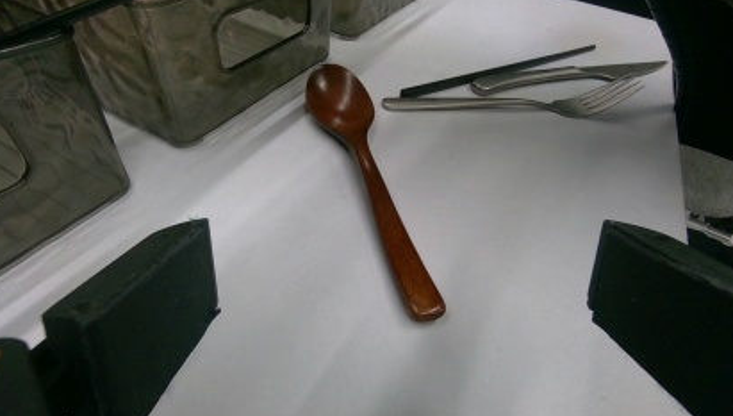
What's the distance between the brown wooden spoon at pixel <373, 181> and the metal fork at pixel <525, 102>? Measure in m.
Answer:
roughly 0.154 meters
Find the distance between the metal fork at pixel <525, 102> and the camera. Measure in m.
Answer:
I'd say 0.284 meters.
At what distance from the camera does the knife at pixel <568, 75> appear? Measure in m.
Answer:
0.324 meters.
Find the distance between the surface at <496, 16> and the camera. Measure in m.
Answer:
About 0.407 meters.
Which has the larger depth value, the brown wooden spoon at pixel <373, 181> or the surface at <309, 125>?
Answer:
Probably the surface at <309, 125>.
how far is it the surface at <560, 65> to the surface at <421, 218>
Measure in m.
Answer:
~0.244 meters
